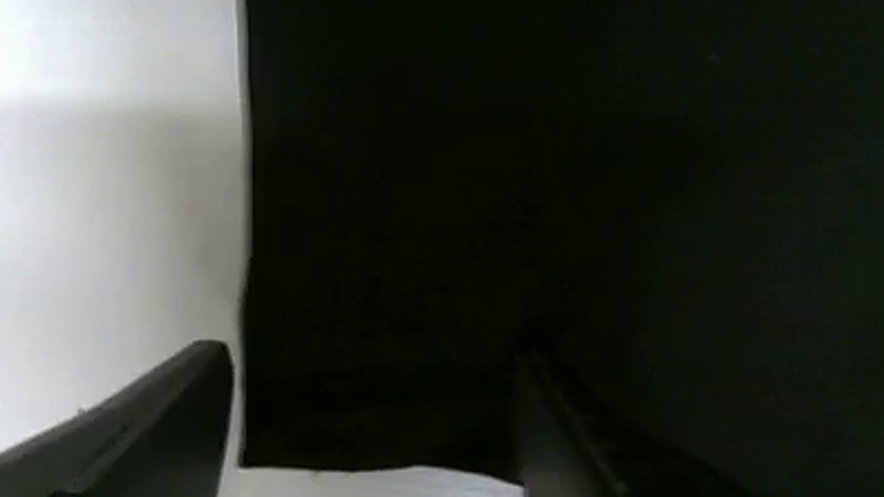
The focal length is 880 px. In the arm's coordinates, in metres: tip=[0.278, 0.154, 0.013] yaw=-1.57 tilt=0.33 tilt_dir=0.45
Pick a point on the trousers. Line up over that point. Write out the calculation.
Trousers: at (374, 415)
Where the gripper would land: (372, 359)
Error right in the image ≈ 0.000 m
Error up in the image ≈ -0.013 m
Image right, in the arm's axes = (cos(yaw), sin(yaw)) = (cos(-1.57), sin(-1.57)) = (0.001, -1.000)
Image up, in the arm's axes = (-sin(yaw), cos(yaw)) = (1.000, 0.001)
Move = error right · image right + error up · image up = 0.000 · (0.001, -1.000) + (-0.013) · (1.000, 0.001) = (-0.013, 0.000) m
New position = tip + move = (0.278, 0.154) + (-0.013, 0.000) = (0.265, 0.154) m
Distance to move = √((-0.013)² + 0.000²) = 0.013 m
Lined up before moving (within 0.02 m)? 0.013 < 0.02, so yes
